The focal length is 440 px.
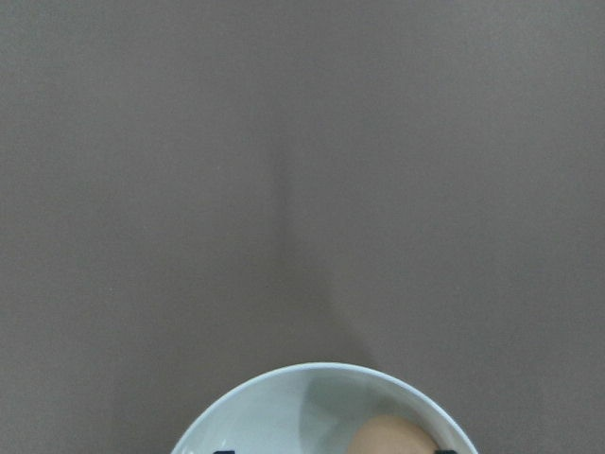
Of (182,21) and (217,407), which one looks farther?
(182,21)

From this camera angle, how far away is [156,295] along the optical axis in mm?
196

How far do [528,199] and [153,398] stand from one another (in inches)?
7.61

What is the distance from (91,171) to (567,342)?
23.1 cm

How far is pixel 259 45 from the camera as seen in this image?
205 millimetres

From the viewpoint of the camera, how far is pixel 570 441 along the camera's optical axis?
0.653 ft

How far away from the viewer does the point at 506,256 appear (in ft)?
0.668

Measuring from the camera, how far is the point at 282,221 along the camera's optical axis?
200 mm

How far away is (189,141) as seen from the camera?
0.660 feet

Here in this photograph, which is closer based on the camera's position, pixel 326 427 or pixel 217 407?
pixel 217 407

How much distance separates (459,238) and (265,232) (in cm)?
9.0

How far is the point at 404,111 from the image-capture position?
0.206 meters

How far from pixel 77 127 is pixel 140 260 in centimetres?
6.7

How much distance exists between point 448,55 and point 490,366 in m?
0.146

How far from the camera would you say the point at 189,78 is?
0.203 m

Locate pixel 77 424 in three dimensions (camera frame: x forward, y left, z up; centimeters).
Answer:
(19.1, 9.8, -8.5)

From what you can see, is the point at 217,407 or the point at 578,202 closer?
the point at 217,407

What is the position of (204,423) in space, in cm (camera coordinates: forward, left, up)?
(16.5, 3.7, -7.3)

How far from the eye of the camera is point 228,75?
0.204 metres

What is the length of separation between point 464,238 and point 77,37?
202 mm

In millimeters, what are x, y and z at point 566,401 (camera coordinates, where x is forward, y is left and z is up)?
(200, -121, -79)
